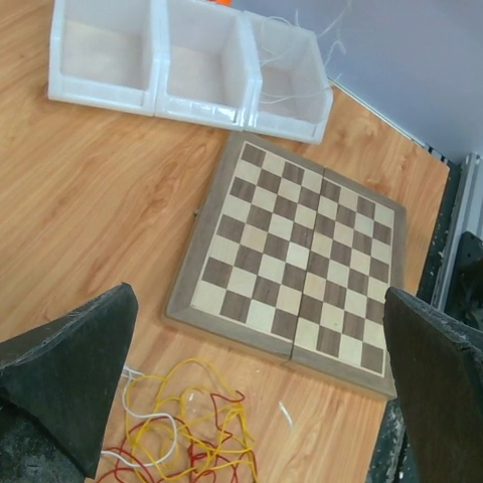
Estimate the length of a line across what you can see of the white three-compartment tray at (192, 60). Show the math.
Physical size ≈ 36.1 cm
Opposite edges: (50, 37), (328, 83)
Apparent size = √((328 - 50)² + (83 - 37)²) = 282 px
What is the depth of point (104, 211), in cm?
49.0
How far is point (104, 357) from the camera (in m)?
0.120
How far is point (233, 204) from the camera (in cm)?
53.4
